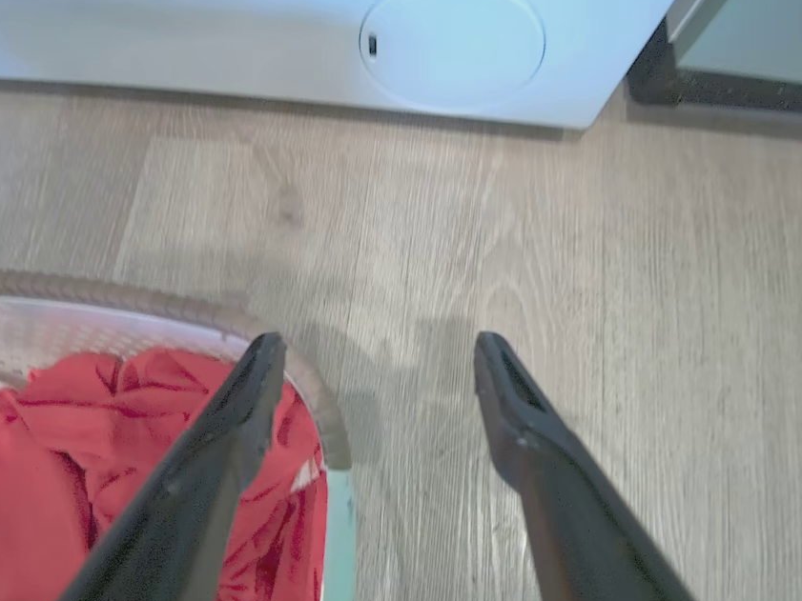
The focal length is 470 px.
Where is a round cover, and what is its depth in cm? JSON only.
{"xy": [452, 42], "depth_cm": 27.4}
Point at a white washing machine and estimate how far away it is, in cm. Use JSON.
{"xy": [145, 13], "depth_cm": 28.1}
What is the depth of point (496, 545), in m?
0.300
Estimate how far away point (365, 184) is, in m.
0.372
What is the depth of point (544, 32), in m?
0.259
